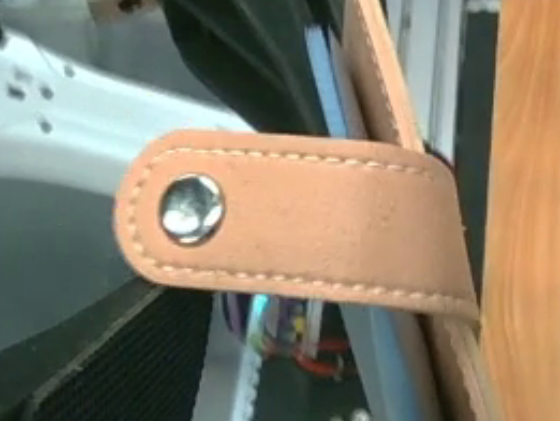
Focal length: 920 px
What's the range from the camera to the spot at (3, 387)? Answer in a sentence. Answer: By my estimate, the spot at (3, 387) is 9.5 centimeters from the camera.
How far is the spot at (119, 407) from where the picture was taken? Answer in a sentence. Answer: In this image, the depth of the spot at (119, 407) is roughly 11.2 centimeters.
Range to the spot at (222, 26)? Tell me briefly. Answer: The depth of the spot at (222, 26) is 21.3 centimeters.
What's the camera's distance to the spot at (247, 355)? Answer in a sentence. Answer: Looking through the camera, the spot at (247, 355) is about 61.9 centimeters away.
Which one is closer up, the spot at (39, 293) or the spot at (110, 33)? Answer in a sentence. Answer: In this photo, of the spot at (39, 293) and the spot at (110, 33), the one closer to the camera is the spot at (39, 293).
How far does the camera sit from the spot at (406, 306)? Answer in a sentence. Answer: In this image, the depth of the spot at (406, 306) is roughly 12.0 centimeters.
